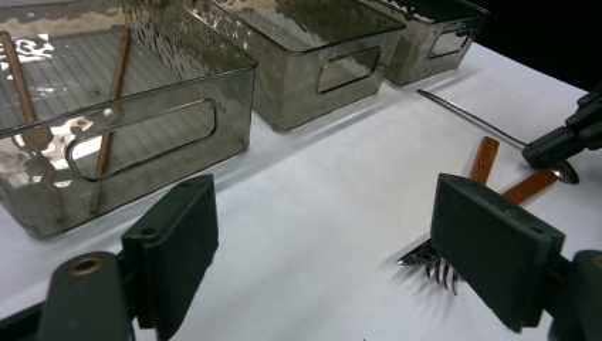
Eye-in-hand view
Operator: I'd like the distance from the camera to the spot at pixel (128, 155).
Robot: Looks like 226 mm.
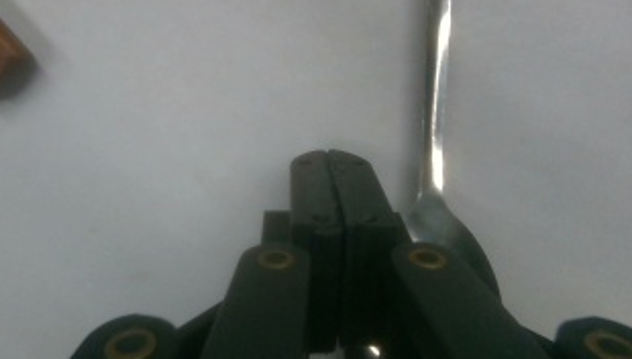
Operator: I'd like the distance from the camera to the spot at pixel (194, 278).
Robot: Looks like 112 mm.
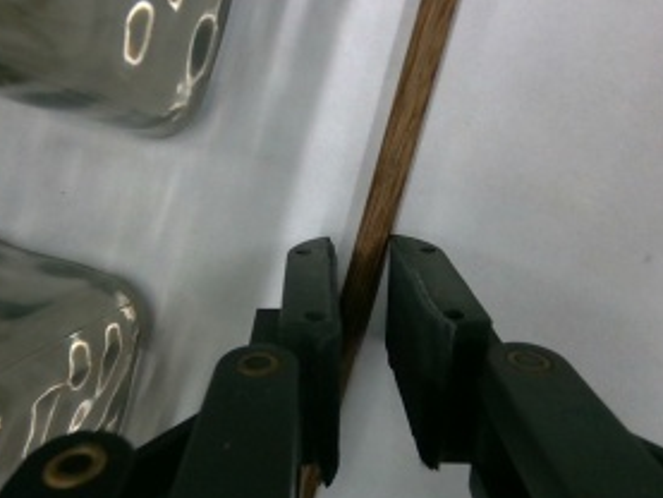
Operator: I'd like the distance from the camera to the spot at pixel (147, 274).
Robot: Looks like 112 mm.
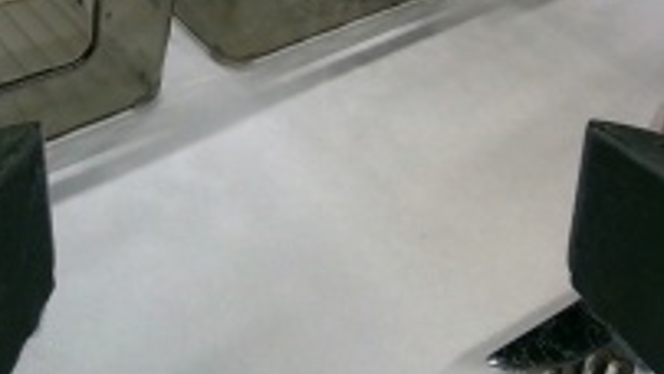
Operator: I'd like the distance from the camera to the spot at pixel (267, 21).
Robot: Looks like 273 mm.
